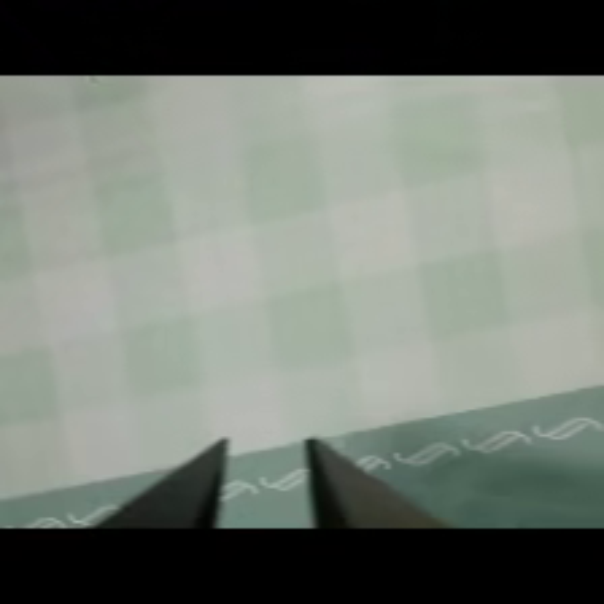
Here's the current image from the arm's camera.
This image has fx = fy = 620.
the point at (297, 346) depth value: 33.2cm
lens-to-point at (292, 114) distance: 32.1cm
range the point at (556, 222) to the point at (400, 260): 8.1cm
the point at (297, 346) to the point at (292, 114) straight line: 12.1cm
